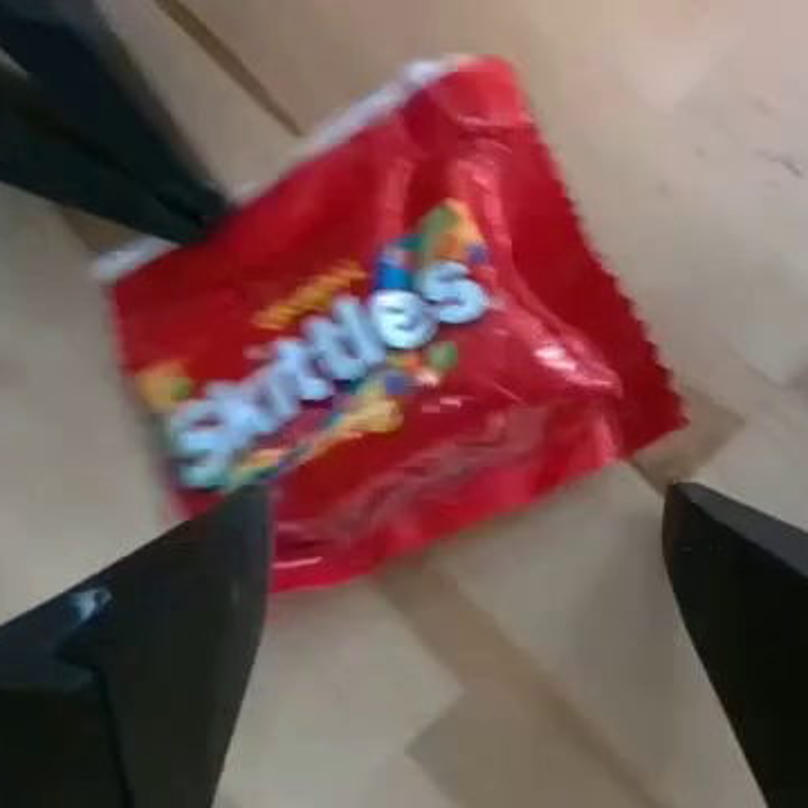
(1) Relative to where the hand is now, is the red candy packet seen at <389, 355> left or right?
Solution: left
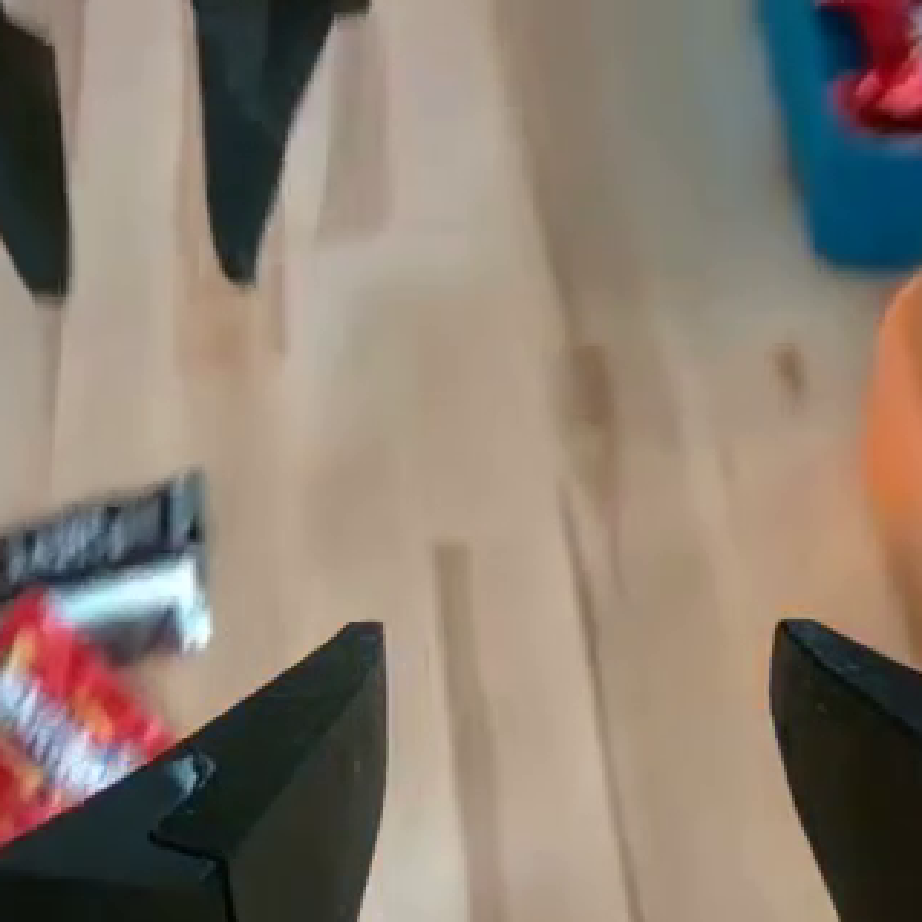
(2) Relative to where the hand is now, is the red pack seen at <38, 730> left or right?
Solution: left
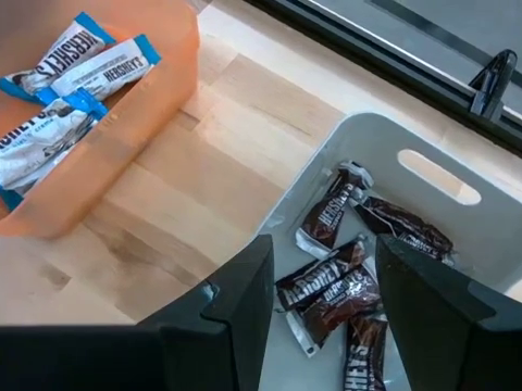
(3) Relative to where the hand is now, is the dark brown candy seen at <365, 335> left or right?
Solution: right
